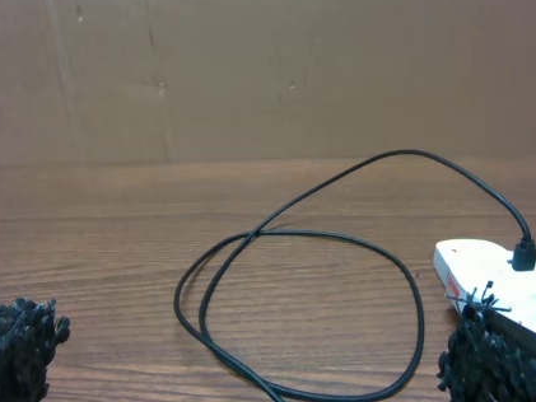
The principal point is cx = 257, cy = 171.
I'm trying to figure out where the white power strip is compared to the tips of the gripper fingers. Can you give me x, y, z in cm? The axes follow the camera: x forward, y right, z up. (22.1, 16.5, -3.5)
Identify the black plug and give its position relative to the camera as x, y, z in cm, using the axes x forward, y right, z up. (28.7, 18.8, -5.9)
